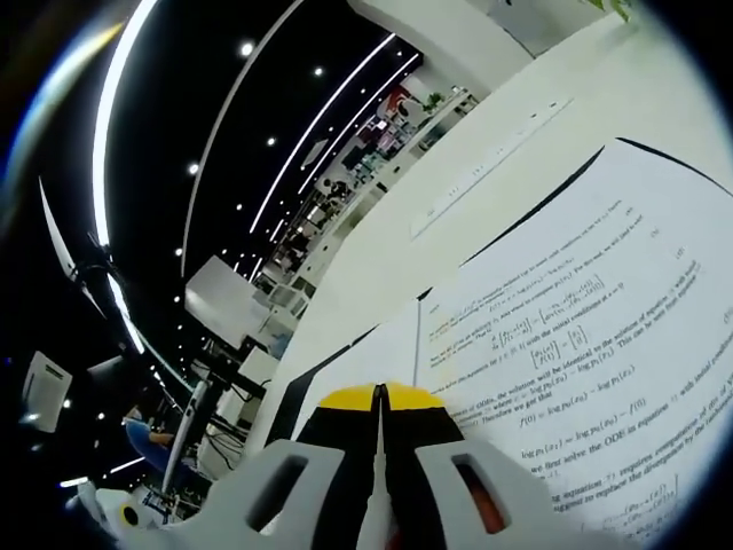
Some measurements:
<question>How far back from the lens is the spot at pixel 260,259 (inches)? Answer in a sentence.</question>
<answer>The spot at pixel 260,259 sits 208.1 inches from the camera.</answer>
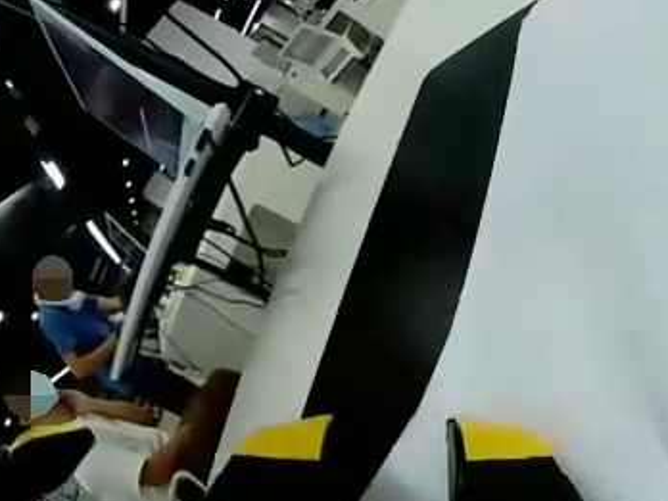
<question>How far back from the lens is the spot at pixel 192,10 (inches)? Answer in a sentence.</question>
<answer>The spot at pixel 192,10 sits 158.4 inches from the camera.</answer>
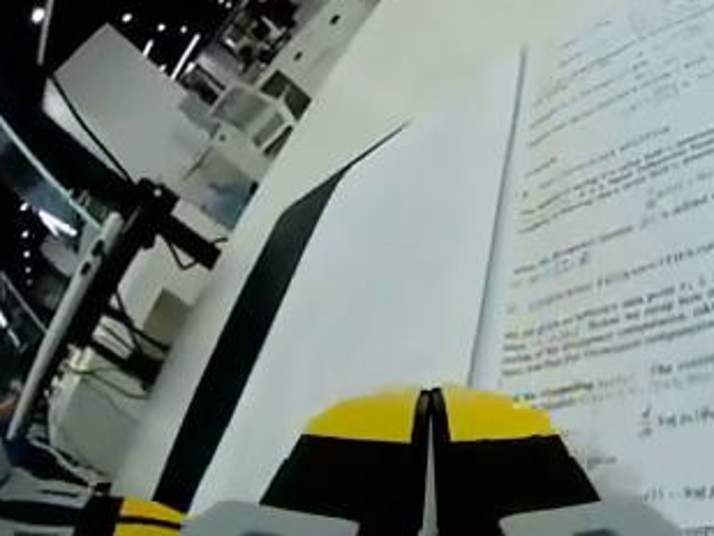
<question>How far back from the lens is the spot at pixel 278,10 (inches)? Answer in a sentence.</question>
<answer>The spot at pixel 278,10 sits 183.1 inches from the camera.</answer>
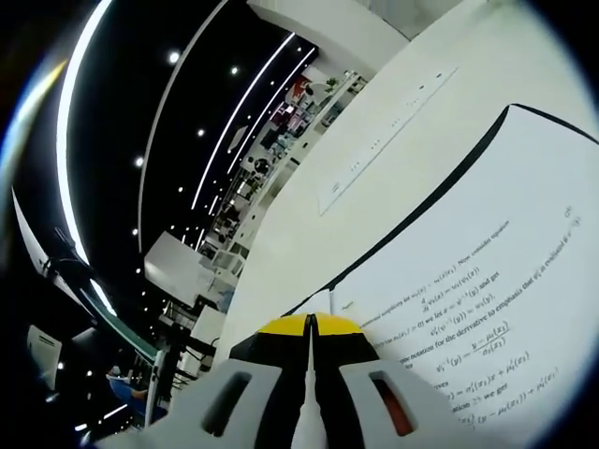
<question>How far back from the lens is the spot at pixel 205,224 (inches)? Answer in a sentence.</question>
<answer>The spot at pixel 205,224 sits 202.0 inches from the camera.</answer>
